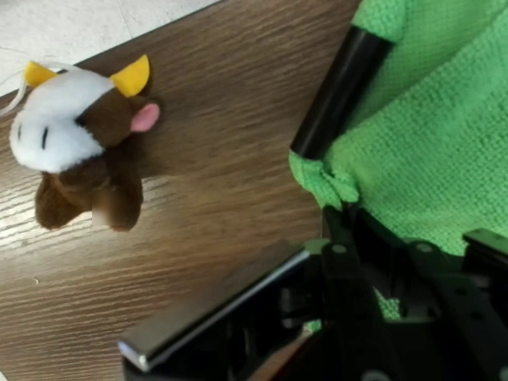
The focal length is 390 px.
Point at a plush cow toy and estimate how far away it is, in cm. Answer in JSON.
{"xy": [84, 110], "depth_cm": 14.3}
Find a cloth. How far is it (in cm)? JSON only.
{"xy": [481, 144], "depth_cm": 14.3}
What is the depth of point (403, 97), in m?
0.142
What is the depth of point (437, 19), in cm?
13.2
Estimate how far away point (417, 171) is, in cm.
15.0
